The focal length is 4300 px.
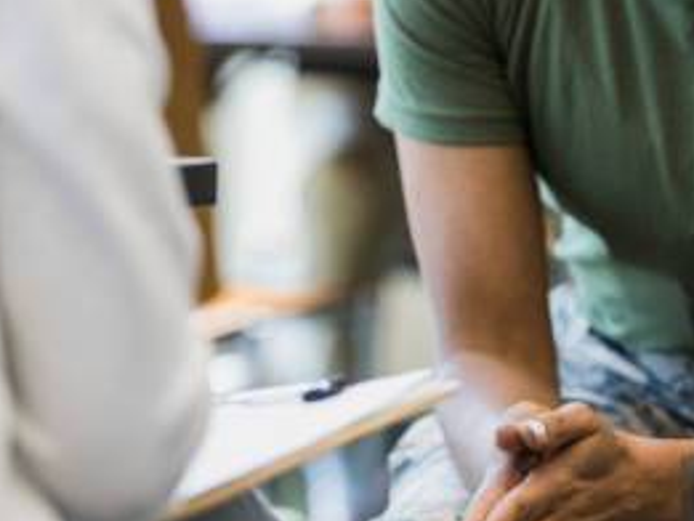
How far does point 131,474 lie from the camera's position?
1733mm

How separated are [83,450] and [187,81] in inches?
94.0

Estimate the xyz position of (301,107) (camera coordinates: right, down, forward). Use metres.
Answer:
(-0.06, -0.20, 5.52)

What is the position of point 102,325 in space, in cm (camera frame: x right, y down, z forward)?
(-10, 3, 169)

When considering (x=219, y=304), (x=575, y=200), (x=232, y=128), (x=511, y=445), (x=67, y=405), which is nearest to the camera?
(x=67, y=405)

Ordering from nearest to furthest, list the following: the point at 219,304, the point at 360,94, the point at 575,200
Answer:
the point at 575,200 → the point at 219,304 → the point at 360,94

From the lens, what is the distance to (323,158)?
5518 mm

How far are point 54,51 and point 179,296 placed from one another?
150 mm

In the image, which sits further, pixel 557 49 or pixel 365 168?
pixel 365 168

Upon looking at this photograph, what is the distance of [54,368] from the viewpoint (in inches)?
66.4

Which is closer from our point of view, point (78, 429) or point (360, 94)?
point (78, 429)

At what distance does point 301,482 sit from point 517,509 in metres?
3.36

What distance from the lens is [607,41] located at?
2958 millimetres

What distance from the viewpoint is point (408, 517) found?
2852 millimetres

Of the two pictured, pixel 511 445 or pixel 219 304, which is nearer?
pixel 511 445

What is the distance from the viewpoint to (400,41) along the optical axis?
3028 mm

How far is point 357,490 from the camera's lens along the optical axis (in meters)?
5.69

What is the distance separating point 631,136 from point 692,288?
0.14 metres

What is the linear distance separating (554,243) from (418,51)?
581 mm

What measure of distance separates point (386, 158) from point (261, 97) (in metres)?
1.24

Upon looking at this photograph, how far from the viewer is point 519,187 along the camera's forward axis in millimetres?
3000

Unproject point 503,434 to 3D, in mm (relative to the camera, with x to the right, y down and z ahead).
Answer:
(94, 105, 2580)

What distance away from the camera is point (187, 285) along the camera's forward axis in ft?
5.80
